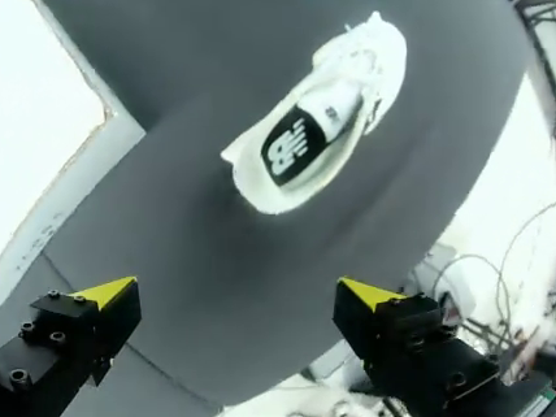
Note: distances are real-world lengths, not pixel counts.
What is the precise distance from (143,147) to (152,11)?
0.181 m

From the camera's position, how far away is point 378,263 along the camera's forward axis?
366mm

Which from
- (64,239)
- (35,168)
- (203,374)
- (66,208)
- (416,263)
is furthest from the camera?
(416,263)

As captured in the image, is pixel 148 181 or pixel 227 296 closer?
pixel 148 181

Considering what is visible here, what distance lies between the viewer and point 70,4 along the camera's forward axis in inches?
8.52

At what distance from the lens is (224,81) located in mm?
286

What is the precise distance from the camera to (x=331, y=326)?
0.366 meters

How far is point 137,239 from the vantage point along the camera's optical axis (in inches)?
11.38

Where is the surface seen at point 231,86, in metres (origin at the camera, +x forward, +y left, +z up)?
(0.289, 0.051, 0.139)

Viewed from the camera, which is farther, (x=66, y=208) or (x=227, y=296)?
(x=227, y=296)

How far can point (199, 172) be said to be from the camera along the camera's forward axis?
0.295m

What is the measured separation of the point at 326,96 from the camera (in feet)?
0.751

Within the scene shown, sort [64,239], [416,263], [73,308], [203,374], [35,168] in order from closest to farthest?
[73,308] → [35,168] → [64,239] → [203,374] → [416,263]

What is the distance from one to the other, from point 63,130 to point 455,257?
1.243 meters

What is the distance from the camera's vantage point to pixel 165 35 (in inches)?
10.27

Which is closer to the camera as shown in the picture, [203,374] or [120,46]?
[120,46]

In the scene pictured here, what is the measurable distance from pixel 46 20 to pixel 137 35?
0.401 feet

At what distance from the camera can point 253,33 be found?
284 millimetres

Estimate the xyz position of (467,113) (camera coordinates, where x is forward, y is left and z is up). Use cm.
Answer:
(37.7, -33.9, 15.0)

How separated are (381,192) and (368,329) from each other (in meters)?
0.296

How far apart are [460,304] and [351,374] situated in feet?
1.928

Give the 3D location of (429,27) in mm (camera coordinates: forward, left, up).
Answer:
(341, -274, 291)

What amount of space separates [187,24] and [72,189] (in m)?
0.236
